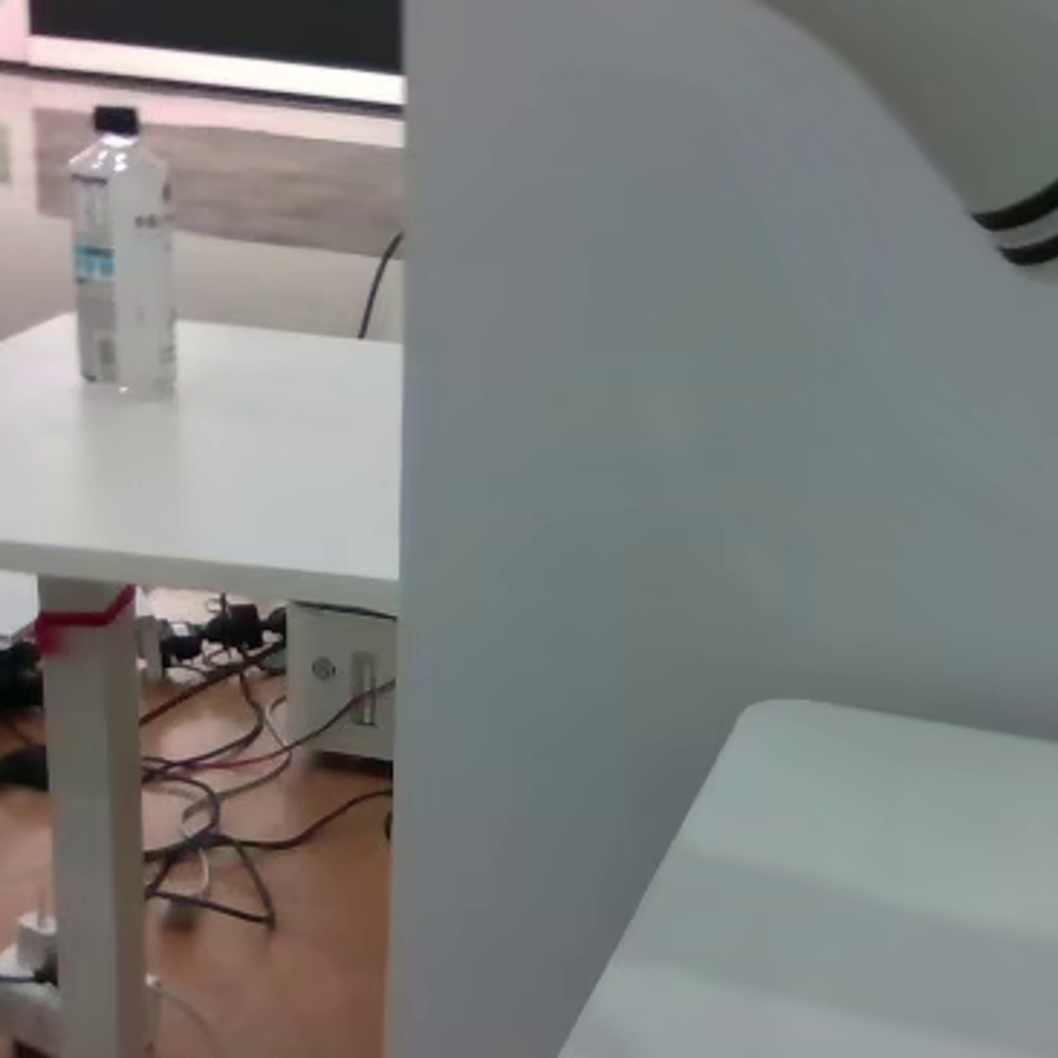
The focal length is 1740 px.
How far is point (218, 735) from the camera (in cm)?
162.0
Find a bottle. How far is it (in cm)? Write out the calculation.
Location: (119, 258)
Opposite edges: (116, 107), (127, 390)
Size in the image = √((127 − 116)² + (390 − 107)²) = 283 px
Actual size ≈ 16.7 cm
Distance = focal length × actual size / size in the image = 1740 × 16.7 / 283 = 102.7 cm
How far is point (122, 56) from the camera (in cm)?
372.2
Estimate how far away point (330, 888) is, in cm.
142.3
